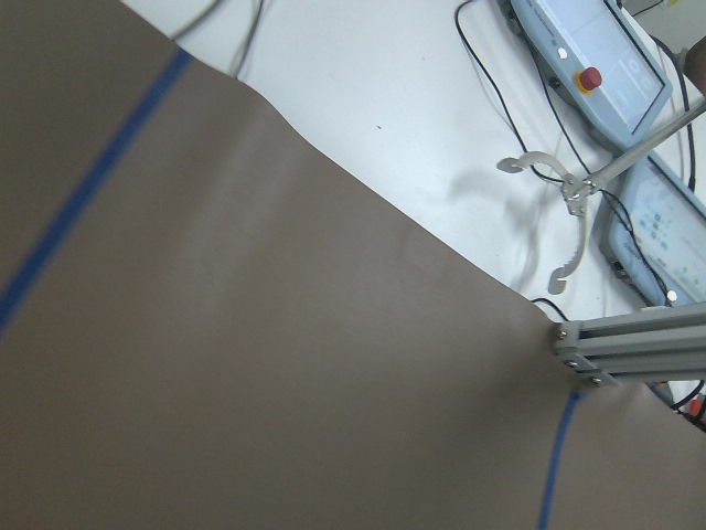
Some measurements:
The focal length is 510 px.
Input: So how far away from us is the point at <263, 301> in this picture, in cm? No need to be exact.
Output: 33 cm
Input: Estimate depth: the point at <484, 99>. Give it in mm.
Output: 624 mm
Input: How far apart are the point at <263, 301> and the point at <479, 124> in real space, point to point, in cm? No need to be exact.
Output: 40 cm
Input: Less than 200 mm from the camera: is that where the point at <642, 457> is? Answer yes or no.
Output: no
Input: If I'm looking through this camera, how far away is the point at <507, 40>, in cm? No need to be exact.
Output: 67 cm
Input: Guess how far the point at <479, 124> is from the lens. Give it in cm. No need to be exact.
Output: 61 cm
